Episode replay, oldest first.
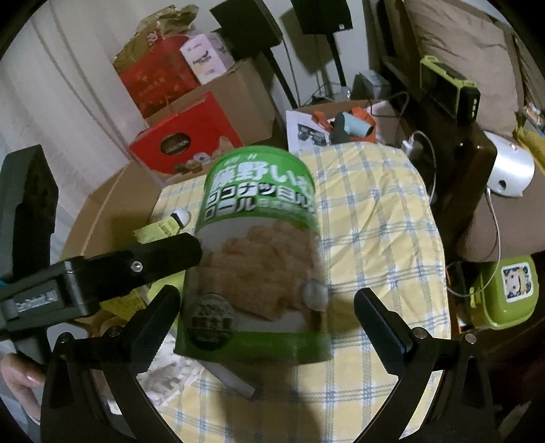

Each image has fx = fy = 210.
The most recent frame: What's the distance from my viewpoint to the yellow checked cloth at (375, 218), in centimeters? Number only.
18.8
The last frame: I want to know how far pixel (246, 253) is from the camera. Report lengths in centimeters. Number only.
10.5
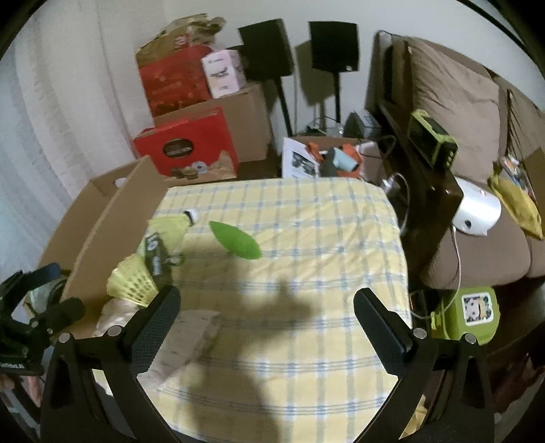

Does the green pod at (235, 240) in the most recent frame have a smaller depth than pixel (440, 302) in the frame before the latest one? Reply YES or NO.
NO
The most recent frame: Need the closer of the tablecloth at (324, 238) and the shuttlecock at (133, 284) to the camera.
shuttlecock
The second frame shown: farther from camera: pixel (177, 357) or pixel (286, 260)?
pixel (286, 260)
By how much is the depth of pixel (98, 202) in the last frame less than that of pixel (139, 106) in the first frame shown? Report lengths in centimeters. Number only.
12.8
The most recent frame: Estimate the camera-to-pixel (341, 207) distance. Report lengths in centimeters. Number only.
29.8
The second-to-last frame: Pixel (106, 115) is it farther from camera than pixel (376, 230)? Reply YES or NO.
YES
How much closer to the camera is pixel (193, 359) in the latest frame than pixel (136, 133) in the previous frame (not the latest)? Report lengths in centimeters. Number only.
40.0
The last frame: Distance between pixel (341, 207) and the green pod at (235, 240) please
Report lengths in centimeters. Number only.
16.3
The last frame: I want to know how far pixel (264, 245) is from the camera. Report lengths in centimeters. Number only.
27.8
